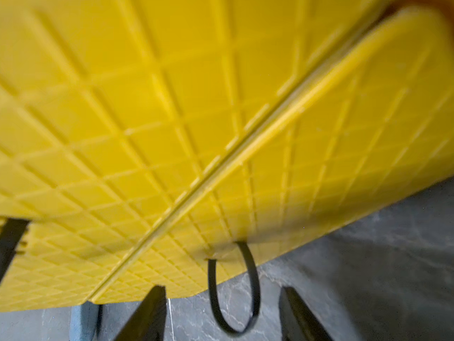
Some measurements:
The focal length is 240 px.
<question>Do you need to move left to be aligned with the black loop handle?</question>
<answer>No.</answer>
